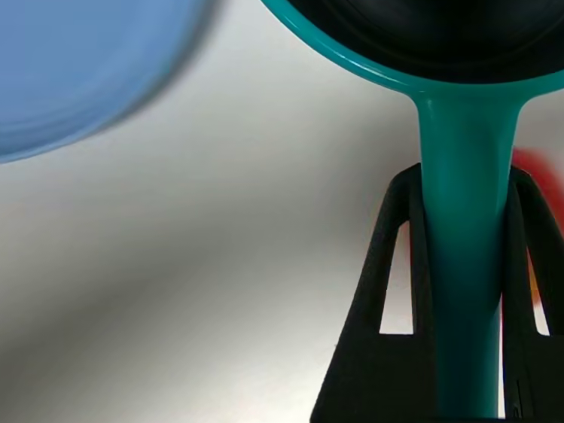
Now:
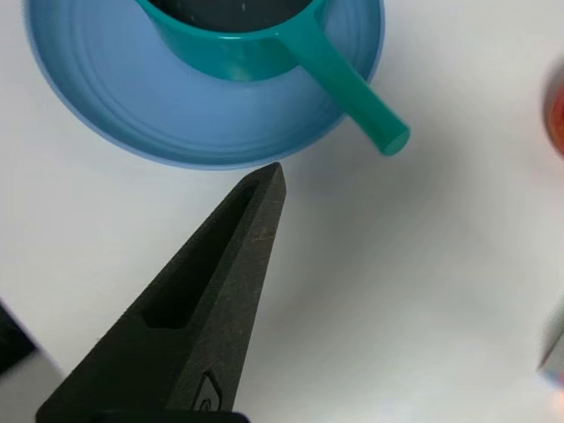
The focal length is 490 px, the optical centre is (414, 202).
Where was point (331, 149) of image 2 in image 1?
[107, 150]
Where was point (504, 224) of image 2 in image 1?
[314, 313]
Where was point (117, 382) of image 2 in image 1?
on the gripper
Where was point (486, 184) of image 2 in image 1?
[309, 255]
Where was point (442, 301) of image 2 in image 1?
[192, 388]
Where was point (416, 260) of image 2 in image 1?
[176, 327]
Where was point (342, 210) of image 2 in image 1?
[95, 236]
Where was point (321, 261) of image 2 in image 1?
[40, 295]
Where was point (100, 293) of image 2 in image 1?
out of view
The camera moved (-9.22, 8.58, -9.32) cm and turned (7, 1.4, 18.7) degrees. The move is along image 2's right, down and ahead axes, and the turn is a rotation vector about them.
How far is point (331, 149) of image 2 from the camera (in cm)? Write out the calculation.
Match in image 1: (107, 150)
Lens distortion: small
Without the rotation = (107, 150) rotated by (-7, -1.4, -18.7) degrees = (97, 314)
Shift in x = 97 − 331 = -234 px
Pixels from centre = 97 − 414 = -317 px
Depth = (focal length × move right − pixels from centre × move ahead) ÷ shift = (490 × (-9.22) − (-317) × (-9.32)) ÷ (-234) = (-4517.8 − 2954.44) ÷ (-234) = -7472.24 ÷ (-234) = 31.9 cm
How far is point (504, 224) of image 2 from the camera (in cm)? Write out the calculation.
Match in image 1: (314, 313)
Lens distortion: small
Without the rotation = (314, 313) rotated by (-7, -1.4, -18.7) degrees = (350, 408)
Shift in y = 408 − 224 = 184 px
Pixels from centre = 408 − 202 = 206 px
Depth = (focal length × move down − pixels from centre × move ahead) ÷ shift = (490 × 8.58 − 206 × (-9.32)) ÷ 184 = (4204.2 − (-1919.92)) ÷ 184 = 6124.12 ÷ 184 = 33.3 cm
